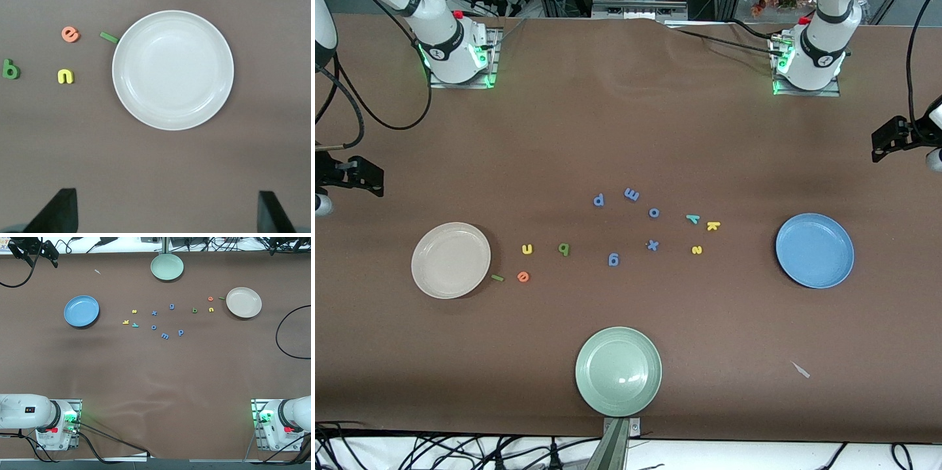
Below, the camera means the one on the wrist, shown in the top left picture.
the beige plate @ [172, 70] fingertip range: 14.5 in
